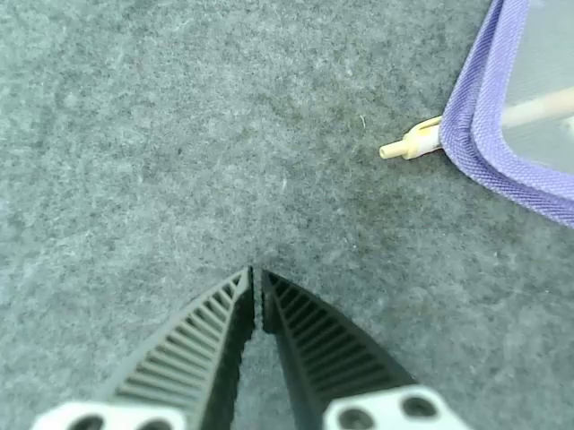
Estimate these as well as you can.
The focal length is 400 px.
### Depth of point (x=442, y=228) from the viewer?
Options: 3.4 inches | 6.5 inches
6.5 inches

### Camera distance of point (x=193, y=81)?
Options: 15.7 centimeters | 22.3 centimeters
15.7 centimeters

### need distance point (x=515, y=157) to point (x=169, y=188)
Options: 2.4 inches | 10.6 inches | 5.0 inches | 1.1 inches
5.0 inches

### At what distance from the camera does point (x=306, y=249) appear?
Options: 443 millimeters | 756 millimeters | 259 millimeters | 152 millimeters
152 millimeters

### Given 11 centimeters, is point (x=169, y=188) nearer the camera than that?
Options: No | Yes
No

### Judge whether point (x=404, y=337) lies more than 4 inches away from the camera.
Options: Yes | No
Yes

